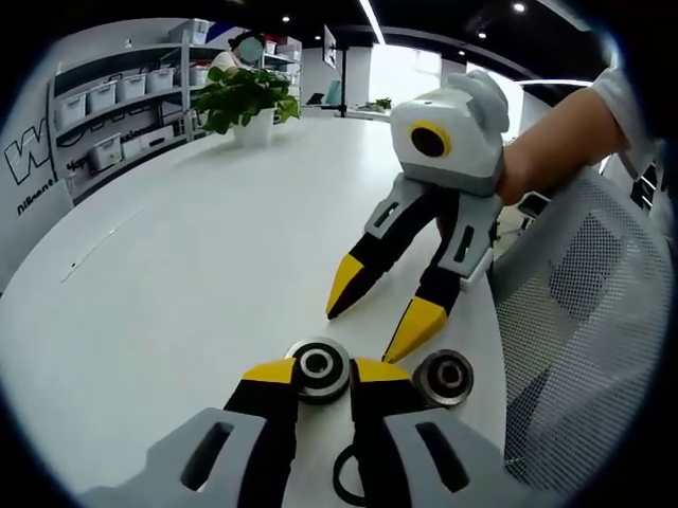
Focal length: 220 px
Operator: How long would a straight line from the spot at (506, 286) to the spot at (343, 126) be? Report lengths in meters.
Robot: around 1.143 meters
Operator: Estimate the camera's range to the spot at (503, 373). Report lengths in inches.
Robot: around 5.0 inches
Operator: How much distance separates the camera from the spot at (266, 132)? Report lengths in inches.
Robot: around 25.6 inches
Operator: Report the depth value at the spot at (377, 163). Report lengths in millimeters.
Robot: around 506 millimeters
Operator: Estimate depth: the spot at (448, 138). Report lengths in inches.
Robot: around 4.1 inches
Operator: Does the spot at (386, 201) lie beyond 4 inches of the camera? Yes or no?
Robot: yes
